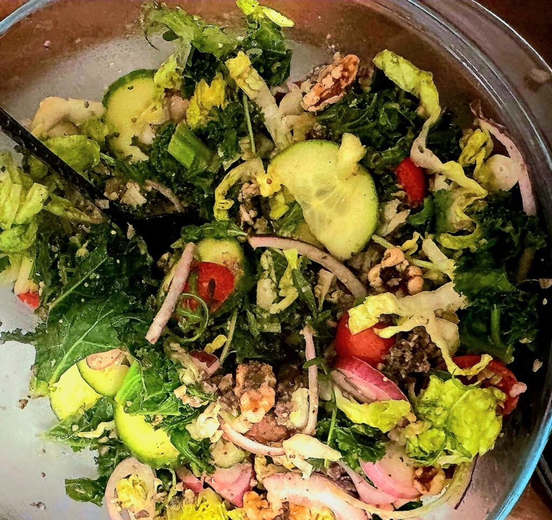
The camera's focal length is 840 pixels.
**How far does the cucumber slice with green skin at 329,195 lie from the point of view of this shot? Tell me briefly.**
300mm or so.

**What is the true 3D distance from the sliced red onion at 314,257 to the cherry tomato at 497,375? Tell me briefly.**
Somewhere around 76mm.

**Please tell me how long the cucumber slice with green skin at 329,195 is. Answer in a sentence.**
I make the cucumber slice with green skin at 329,195 about 44mm.

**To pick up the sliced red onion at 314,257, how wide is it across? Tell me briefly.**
5mm wide.

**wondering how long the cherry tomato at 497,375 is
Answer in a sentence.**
It's 26mm long.

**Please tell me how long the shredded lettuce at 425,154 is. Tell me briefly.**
73mm or so.

